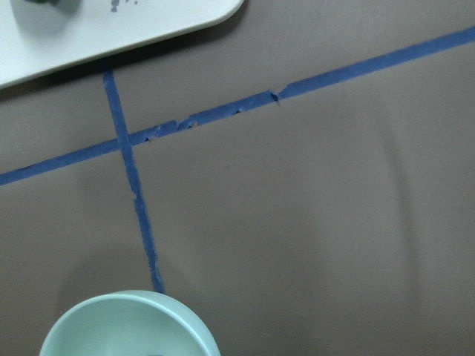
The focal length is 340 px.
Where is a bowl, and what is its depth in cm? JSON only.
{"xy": [129, 322], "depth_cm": 26.8}
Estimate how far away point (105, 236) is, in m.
0.287
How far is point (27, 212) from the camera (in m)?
0.300
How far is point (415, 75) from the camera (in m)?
0.240
